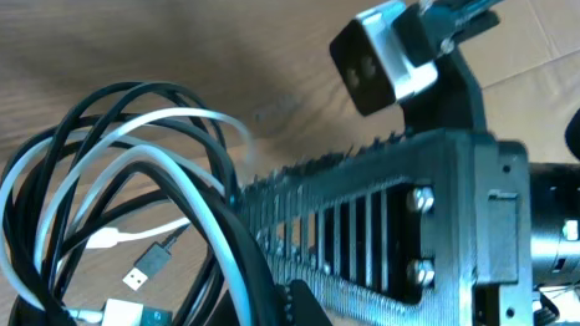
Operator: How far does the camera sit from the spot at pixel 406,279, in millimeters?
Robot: About 122 mm.
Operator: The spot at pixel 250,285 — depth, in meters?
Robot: About 0.083 m.
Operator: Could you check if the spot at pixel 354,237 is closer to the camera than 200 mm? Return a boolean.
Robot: True
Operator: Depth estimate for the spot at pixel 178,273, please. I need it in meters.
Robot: About 0.349 m.
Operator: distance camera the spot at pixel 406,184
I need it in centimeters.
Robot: About 12.3 cm.
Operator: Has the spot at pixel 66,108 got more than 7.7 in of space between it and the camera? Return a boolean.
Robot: True
